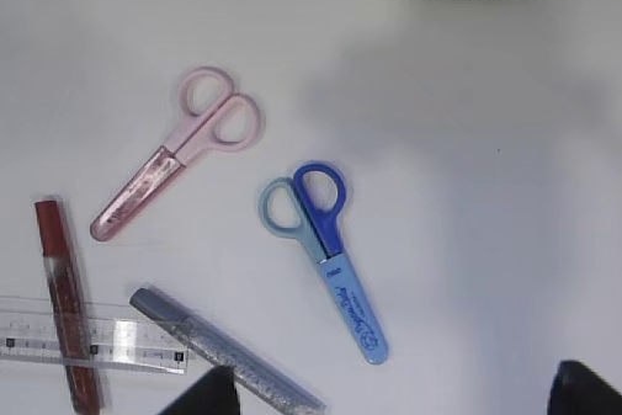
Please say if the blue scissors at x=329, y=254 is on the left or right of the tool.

Left.

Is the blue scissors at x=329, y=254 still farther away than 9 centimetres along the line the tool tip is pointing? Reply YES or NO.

YES.

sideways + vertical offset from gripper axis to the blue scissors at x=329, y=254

Left: 3.2 centimetres, down: 7.2 centimetres.

